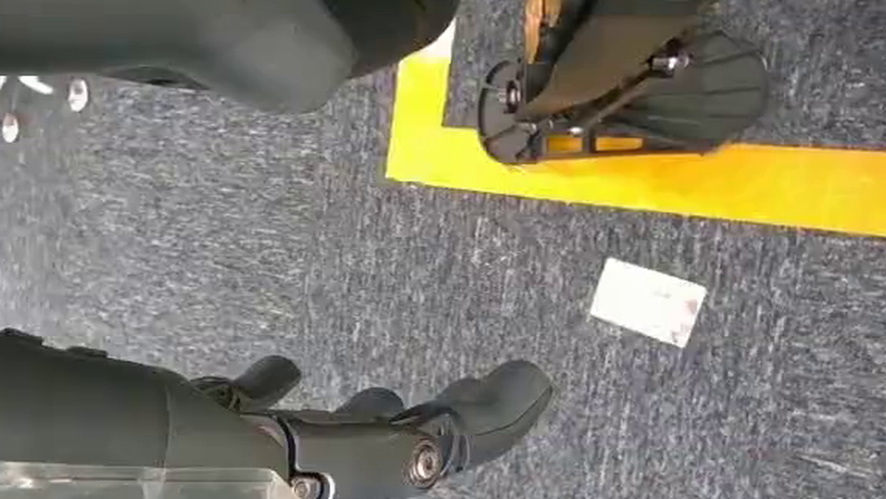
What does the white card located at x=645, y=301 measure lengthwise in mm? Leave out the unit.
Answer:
83
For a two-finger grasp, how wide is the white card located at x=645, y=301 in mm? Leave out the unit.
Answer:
54
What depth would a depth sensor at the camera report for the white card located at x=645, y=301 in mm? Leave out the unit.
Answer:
570
